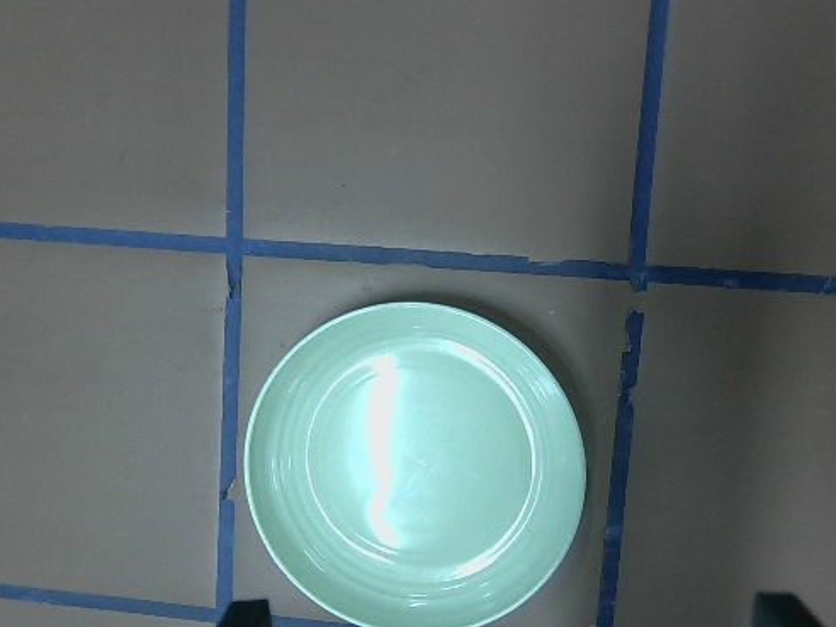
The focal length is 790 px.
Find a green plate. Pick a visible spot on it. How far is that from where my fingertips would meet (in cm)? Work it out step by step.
Where the fingertips would meet: at (505, 614), depth ≈ 16.0 cm
Green plate: at (417, 466), depth ≈ 48.2 cm
Ahead = object depth - fingertip depth = 48.2 - 16.0 = 32.2 cm
Right of the fingertips ≈ -3.0 cm
Down from the fingertips ≈ 2.6 cm
Total distance = √(ahead² + right² + down²) = √(32.2² + (-3.0)² + 2.6²) = 32.4 cm
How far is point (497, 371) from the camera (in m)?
0.467
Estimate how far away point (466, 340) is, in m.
0.466
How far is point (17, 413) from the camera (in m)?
0.507
